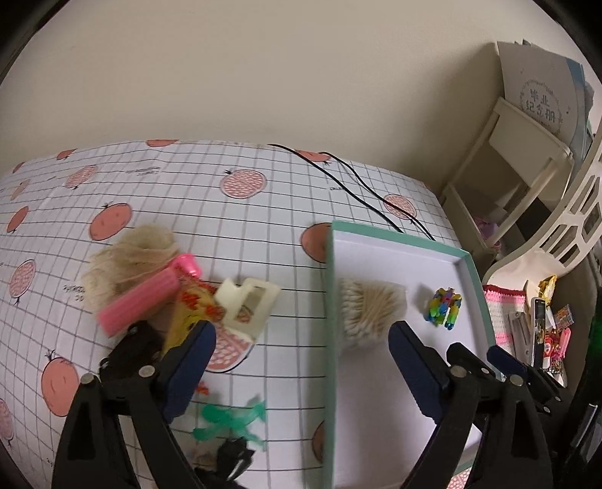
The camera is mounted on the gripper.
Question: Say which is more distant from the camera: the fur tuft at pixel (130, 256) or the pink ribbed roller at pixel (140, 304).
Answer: The fur tuft.

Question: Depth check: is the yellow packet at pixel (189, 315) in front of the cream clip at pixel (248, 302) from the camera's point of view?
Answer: Yes.

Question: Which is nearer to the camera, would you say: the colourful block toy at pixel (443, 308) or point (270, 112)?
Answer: The colourful block toy at pixel (443, 308).

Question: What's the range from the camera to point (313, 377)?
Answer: 0.183 meters.

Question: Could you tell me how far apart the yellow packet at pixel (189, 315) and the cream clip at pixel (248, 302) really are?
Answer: 0.053 meters.

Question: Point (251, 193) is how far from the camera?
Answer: 0.312 meters.

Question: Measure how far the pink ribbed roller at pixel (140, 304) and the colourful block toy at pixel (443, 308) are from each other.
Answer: 0.293 meters.

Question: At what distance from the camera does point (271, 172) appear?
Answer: 0.351 meters.

